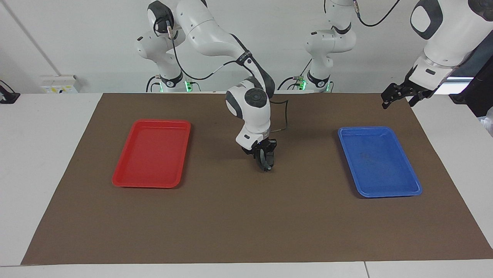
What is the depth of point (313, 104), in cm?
120.7
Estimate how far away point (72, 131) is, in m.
1.078
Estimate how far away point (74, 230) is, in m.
0.828
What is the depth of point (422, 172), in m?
0.997
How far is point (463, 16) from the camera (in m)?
0.497
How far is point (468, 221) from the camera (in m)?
0.884
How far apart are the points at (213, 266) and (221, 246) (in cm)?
6.7
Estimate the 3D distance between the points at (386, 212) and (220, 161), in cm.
67.3
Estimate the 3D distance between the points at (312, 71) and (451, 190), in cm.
81.2
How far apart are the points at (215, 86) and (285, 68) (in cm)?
60.9
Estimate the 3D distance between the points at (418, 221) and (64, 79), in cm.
240.2
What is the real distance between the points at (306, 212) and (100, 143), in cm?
91.8
